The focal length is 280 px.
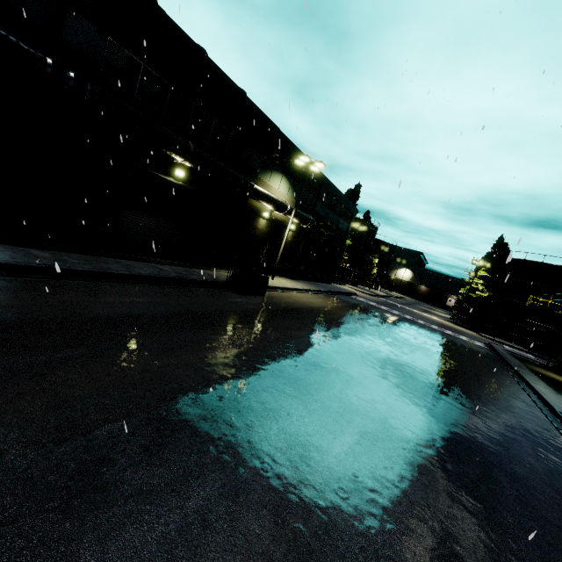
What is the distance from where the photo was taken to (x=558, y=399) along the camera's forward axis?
44.7 ft

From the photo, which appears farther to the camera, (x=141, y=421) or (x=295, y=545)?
(x=141, y=421)

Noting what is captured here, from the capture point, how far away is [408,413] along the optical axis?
7.47m

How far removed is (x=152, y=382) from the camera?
523 centimetres

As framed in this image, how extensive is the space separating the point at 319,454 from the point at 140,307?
667 centimetres

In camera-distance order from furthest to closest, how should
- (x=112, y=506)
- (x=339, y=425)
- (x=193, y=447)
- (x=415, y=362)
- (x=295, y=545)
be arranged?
(x=415, y=362) > (x=339, y=425) > (x=193, y=447) > (x=295, y=545) > (x=112, y=506)

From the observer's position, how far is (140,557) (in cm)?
262

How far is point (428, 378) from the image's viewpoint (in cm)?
1106

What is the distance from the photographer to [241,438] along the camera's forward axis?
14.9 feet

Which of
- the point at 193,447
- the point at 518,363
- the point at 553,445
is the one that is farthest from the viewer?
the point at 518,363

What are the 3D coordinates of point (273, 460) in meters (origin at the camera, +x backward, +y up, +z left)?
(-4.31, -2.75, 0.11)

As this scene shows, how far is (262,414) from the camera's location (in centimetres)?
537

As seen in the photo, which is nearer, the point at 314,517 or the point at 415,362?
the point at 314,517

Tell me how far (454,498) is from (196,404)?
4.72m

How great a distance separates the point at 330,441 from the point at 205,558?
117 inches

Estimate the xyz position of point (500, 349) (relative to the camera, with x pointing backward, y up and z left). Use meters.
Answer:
(-27.62, -6.69, -21.54)

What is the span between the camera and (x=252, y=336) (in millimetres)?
9344

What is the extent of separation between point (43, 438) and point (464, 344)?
1125 inches

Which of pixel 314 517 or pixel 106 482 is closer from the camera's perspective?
pixel 106 482

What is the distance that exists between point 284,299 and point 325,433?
12836mm

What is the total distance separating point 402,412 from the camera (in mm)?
7406

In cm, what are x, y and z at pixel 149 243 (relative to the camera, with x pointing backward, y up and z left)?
(-1584, 210, 740)

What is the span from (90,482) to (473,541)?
519cm
